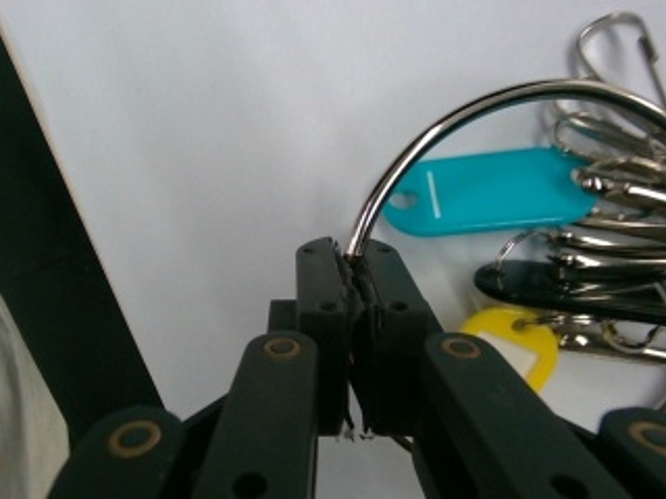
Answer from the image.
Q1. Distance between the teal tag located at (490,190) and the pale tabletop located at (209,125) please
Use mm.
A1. It comes to 75 mm.

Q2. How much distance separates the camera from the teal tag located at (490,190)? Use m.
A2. Roughly 0.106 m.

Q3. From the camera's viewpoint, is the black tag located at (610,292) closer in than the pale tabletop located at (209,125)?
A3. Yes

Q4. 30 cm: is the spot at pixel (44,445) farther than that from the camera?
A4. No

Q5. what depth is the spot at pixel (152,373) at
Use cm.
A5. Looks like 12.6 cm.

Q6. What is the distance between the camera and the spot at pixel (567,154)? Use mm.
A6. 106 mm or so.

